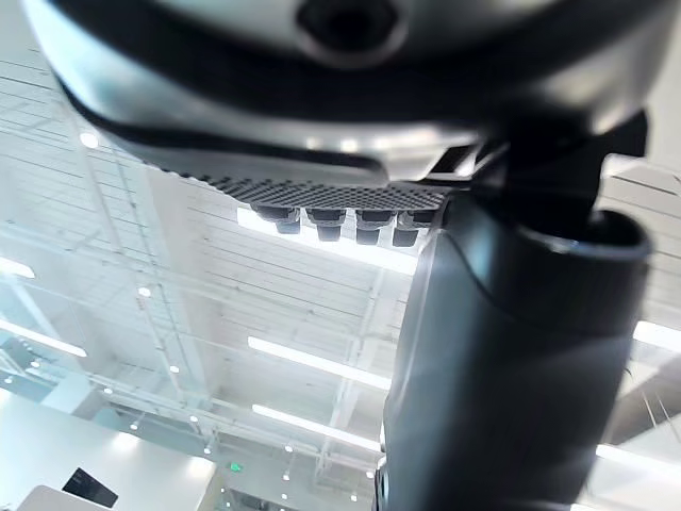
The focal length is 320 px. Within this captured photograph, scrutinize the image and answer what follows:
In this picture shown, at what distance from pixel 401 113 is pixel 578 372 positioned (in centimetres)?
4.6

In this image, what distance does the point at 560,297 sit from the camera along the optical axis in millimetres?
45

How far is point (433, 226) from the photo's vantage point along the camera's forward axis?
2.63 inches

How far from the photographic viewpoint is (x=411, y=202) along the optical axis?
0.242 ft

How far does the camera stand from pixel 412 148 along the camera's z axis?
5.1cm

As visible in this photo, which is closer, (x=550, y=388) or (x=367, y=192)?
(x=550, y=388)

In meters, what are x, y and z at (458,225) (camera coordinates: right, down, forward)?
(0.018, -0.008, 0.054)

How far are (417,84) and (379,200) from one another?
0.106ft

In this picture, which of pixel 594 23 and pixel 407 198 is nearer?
pixel 594 23

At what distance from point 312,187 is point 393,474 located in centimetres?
6.7

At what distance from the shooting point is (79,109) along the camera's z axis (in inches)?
2.01

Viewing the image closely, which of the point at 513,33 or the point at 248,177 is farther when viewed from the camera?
the point at 248,177

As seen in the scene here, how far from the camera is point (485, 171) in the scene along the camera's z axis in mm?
53

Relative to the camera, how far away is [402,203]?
0.246ft

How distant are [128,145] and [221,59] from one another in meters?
0.023

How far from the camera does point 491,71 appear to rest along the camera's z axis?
41mm

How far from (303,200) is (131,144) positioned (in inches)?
1.46

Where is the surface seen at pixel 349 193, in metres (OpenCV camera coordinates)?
(-0.001, -0.017, 0.070)

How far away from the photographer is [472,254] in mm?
50

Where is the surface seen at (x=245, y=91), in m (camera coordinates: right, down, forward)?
(-0.015, -0.025, 0.044)
